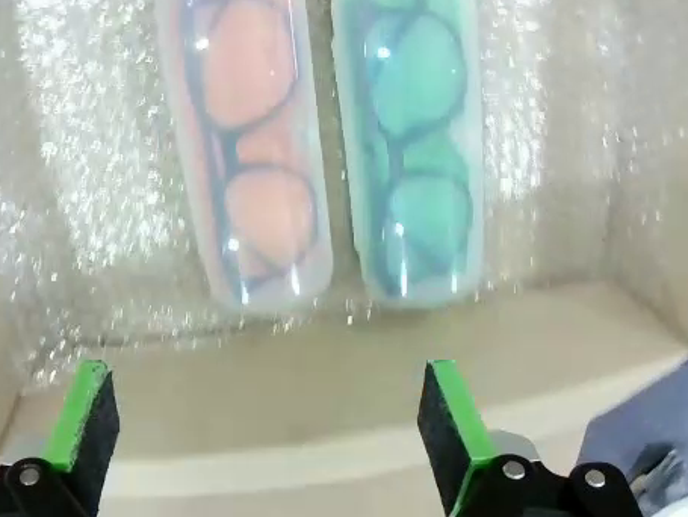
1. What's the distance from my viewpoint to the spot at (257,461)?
21.9 cm.
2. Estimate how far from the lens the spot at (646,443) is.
187.0 cm.
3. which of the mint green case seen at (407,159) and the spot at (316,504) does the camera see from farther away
The spot at (316,504).
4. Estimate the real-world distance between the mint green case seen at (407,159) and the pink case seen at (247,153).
7.3 cm.
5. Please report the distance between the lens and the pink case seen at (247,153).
24.4 cm.
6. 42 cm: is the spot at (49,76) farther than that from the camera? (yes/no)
No.
